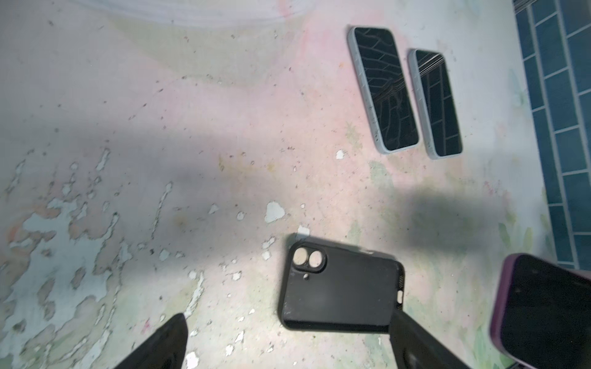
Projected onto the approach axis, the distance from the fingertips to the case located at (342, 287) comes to 3.7 inches.
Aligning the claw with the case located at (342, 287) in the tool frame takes 2.3 inches right and 3.3 inches down.
